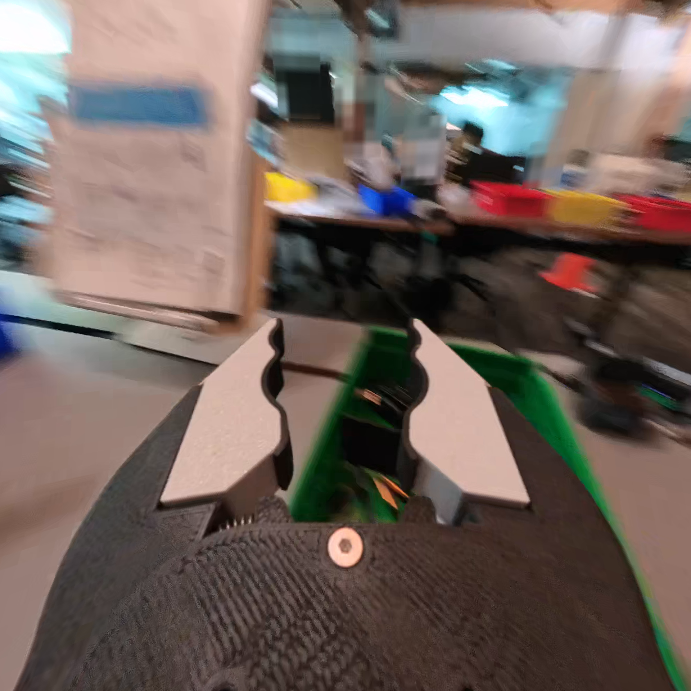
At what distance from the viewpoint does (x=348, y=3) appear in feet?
14.292

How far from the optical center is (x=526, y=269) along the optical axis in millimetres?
3208

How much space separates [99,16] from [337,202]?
5.135ft

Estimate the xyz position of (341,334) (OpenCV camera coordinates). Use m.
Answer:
(-0.009, -0.021, 0.559)

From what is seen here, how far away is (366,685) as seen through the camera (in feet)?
0.121

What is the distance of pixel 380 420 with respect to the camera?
1.252 ft

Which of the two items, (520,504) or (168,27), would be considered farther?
(168,27)

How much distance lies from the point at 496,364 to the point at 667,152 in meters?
5.710

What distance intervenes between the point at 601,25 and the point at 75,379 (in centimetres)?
790.3

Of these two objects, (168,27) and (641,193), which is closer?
(168,27)

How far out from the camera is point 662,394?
1.378ft

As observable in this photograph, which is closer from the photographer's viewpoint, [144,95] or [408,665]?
[408,665]

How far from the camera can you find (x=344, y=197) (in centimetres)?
200.7

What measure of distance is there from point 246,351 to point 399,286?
257.2 centimetres

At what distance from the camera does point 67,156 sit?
387 millimetres

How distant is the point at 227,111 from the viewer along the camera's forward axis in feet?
1.145

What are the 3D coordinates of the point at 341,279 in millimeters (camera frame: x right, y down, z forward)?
(-33, -519, 2279)

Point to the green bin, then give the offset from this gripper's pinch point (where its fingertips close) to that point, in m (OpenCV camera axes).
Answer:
[523, 385], offset (0.221, 0.064, 0.207)
